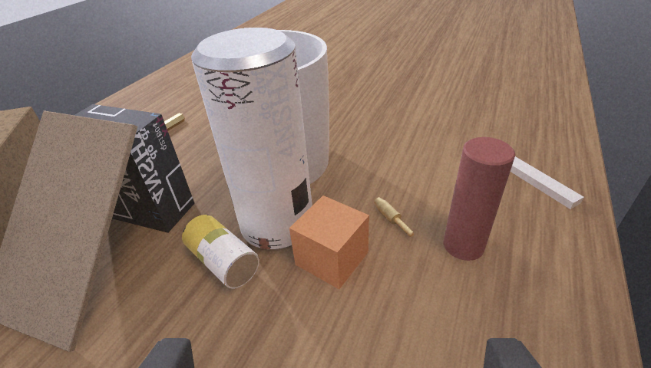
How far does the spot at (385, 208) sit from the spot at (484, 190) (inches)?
3 in.
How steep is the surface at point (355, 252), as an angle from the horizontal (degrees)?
90°.
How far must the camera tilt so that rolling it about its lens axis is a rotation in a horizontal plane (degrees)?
51°.
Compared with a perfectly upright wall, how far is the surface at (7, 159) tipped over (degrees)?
0°.
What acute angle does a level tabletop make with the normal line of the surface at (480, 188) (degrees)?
0°.
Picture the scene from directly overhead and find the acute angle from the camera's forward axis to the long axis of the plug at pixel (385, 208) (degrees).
26°.
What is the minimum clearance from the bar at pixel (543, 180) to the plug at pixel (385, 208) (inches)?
4 in.
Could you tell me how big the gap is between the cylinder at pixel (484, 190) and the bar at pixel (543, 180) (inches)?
3 in.
